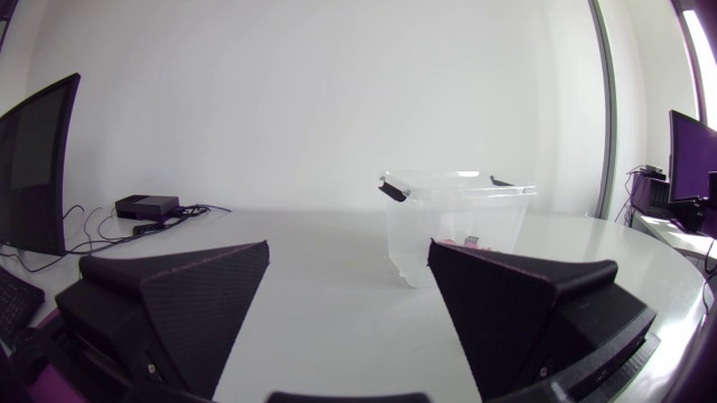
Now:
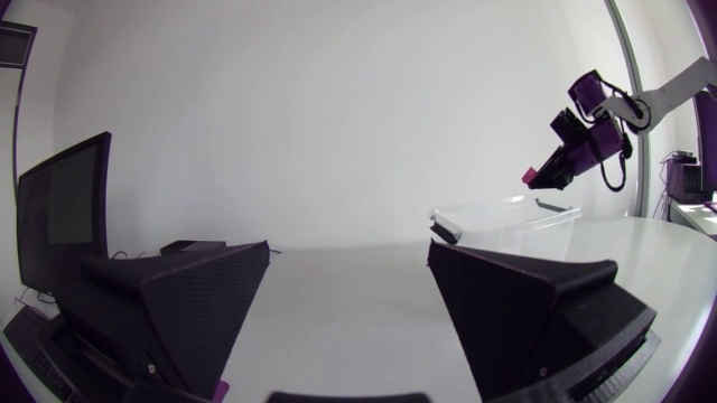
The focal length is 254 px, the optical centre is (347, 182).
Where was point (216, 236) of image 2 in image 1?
[170, 191]
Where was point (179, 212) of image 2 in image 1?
[137, 164]
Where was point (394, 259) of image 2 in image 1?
[343, 223]
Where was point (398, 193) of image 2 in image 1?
[352, 158]
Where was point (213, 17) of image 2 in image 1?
out of view
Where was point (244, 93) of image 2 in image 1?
[213, 47]
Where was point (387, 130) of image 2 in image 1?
[348, 95]
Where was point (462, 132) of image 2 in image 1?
[424, 107]
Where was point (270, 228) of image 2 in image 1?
[222, 185]
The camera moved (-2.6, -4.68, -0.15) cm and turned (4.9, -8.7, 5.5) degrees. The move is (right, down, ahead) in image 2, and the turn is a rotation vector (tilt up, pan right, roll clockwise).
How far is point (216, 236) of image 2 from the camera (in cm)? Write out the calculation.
In image 1: (170, 191)
Lens distortion: too large to triangulate
Estimated depth: about 85.8 cm
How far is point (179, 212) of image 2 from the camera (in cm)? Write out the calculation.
In image 1: (137, 164)
Lens distortion: too large to triangulate
Estimated depth: about 86.2 cm
